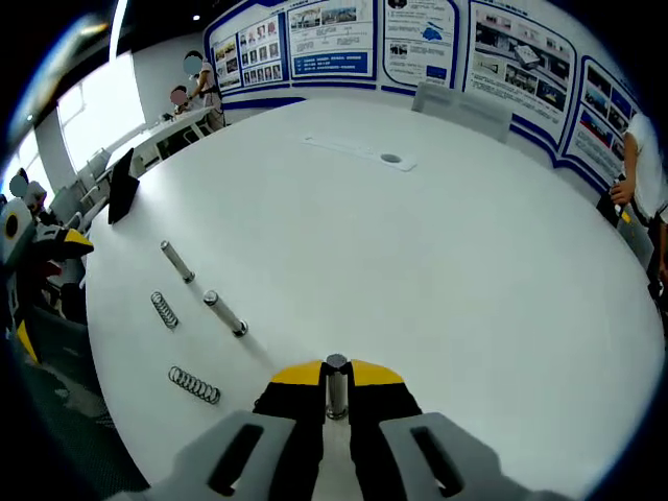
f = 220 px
1. is the camera less than 20 in away from the spot at pixel 423,269
True or false?
True.
2. Could you estimate how far the spot at pixel 300,88 is from the camera? (in inches)
84.1
3. Find the distance between the spot at pixel 373,222 and the camera. (in inches)
10.4
4. distance from camera to the spot at pixel 348,132? (in inches)
19.8
5. For my depth test, please say which of the spot at pixel 461,357 and the spot at pixel 221,206 is the farther object.
spot at pixel 221,206
